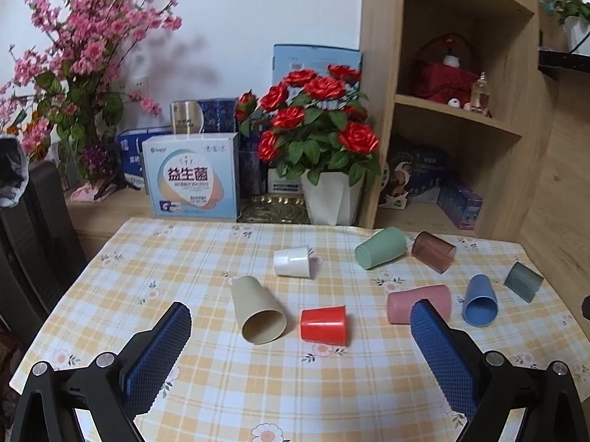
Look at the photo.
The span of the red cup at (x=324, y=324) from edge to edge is seven centimetres.
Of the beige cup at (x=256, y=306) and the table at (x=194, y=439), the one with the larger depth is the beige cup.
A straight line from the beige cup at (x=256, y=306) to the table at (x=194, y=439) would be twenty-one centimetres long.
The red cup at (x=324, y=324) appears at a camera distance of thirty-seven centimetres.
